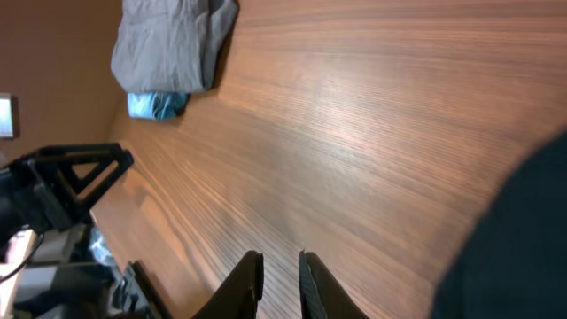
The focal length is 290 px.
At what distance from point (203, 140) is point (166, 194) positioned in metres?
0.135

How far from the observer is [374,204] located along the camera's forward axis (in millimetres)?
286

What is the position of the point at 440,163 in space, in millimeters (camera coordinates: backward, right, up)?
(-255, 143, -4)

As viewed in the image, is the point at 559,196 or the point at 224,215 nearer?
the point at 559,196

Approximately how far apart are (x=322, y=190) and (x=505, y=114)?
0.597 ft

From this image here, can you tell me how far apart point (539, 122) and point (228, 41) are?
0.457m

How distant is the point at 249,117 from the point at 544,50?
1.087ft

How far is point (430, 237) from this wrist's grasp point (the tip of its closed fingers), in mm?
204

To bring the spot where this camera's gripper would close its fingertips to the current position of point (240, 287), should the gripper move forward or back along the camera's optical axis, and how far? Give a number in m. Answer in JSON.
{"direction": "back", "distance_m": 0.028}

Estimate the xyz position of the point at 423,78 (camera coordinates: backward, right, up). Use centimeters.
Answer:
(-28.0, 13.9, 7.8)

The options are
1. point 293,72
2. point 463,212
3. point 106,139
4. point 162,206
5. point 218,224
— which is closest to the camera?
point 463,212

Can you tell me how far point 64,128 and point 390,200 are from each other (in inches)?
33.94

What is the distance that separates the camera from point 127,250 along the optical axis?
0.597 metres

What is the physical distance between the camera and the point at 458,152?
0.813 ft

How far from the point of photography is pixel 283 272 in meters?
0.338

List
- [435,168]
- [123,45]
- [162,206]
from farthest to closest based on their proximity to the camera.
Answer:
1. [123,45]
2. [162,206]
3. [435,168]

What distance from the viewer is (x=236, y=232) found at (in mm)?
402

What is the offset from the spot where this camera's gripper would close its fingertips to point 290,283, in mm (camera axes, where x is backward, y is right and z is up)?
(-234, 11, -109)

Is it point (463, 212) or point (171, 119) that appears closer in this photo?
point (463, 212)

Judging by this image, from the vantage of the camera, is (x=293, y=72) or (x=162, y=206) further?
(x=162, y=206)

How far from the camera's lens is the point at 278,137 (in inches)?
15.30

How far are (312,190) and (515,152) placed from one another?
0.624 ft

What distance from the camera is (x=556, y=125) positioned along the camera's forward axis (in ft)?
0.691

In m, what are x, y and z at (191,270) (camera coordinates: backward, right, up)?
(-0.447, -0.139, -0.175)

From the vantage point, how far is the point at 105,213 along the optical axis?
0.706 m

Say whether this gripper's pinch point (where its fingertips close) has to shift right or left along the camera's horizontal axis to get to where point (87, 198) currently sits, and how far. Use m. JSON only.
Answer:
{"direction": "left", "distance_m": 0.179}

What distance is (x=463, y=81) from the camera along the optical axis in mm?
256
